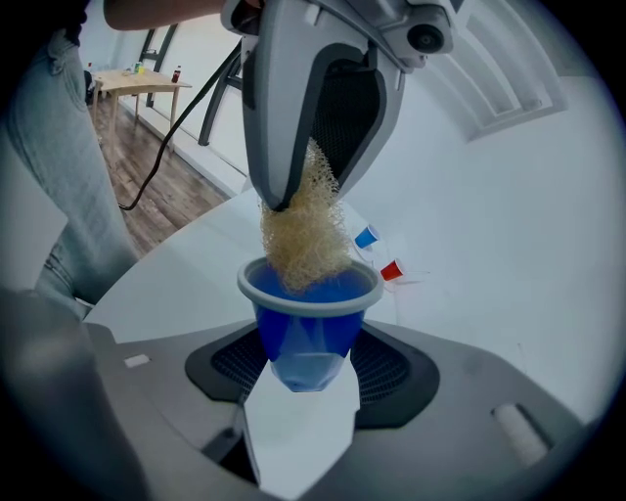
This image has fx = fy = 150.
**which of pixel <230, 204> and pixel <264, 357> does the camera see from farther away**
pixel <230, 204>

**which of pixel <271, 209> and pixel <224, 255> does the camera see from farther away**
pixel <224, 255>

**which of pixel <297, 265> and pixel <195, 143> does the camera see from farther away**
pixel <195, 143>

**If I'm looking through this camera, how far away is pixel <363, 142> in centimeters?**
7.3

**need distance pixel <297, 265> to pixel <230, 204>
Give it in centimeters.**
32.3

